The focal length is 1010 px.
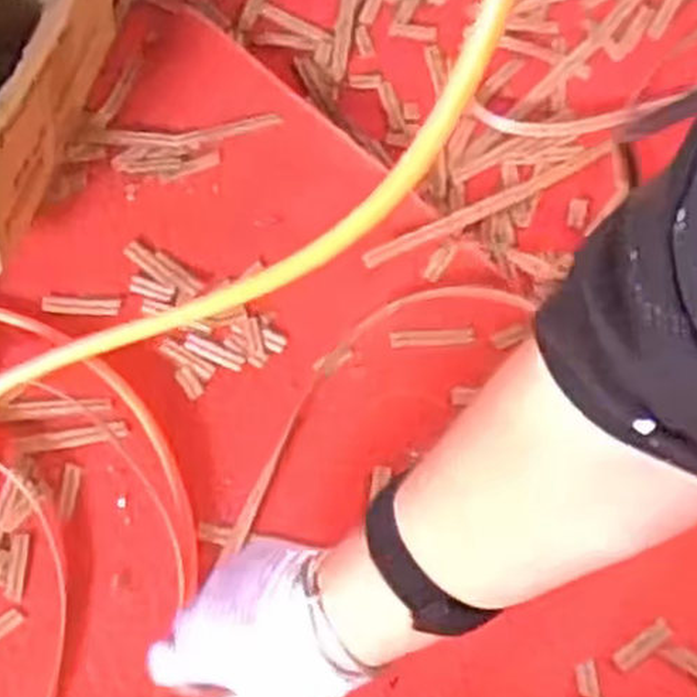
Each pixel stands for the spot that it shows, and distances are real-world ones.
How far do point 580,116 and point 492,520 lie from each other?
0.475m

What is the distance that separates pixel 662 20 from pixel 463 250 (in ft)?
0.874

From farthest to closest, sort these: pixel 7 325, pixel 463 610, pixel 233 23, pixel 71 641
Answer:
pixel 233 23
pixel 7 325
pixel 71 641
pixel 463 610

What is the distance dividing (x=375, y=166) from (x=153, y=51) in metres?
0.204

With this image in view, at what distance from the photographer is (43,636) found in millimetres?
614

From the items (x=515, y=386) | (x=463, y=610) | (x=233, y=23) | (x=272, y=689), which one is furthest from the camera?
(x=233, y=23)

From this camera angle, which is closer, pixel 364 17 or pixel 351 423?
pixel 351 423

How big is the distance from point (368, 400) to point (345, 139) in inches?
7.59

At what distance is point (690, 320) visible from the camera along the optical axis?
274 millimetres

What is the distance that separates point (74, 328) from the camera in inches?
27.26

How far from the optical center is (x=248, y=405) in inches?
27.00

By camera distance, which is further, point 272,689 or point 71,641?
point 71,641

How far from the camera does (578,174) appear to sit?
2.493ft

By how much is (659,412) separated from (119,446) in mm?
436

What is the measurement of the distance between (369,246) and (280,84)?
0.154 m

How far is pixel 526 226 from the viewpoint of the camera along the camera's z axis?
73.8 cm

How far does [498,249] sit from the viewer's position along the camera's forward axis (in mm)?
718

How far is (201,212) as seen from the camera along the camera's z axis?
28.77 inches

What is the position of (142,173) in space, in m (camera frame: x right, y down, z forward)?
(-0.153, -0.129, 0.742)

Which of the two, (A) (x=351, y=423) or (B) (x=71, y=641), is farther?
(A) (x=351, y=423)

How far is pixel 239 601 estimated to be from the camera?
0.502 metres

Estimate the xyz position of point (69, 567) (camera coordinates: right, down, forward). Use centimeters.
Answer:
(-17.9, 14.1, 63.1)

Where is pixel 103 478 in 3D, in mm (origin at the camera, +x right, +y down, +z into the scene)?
(-162, 86, 654)
